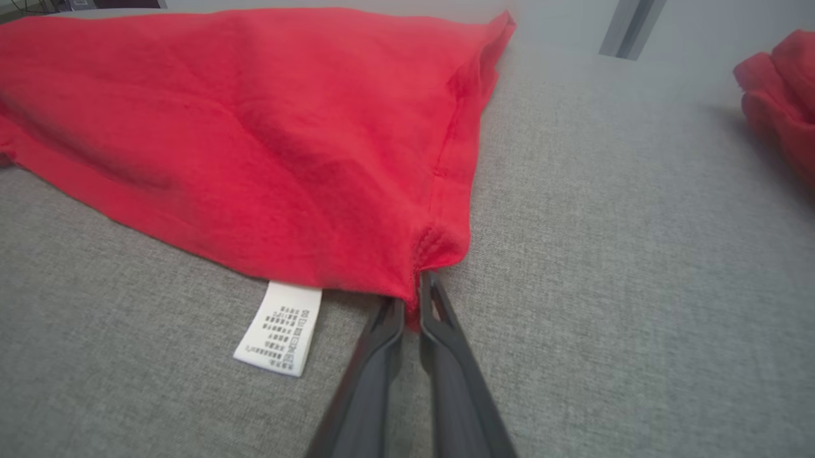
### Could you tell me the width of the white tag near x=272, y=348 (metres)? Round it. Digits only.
0.02

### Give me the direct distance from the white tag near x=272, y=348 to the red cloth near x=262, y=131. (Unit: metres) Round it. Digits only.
0.09

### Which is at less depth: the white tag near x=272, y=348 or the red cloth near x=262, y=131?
white tag

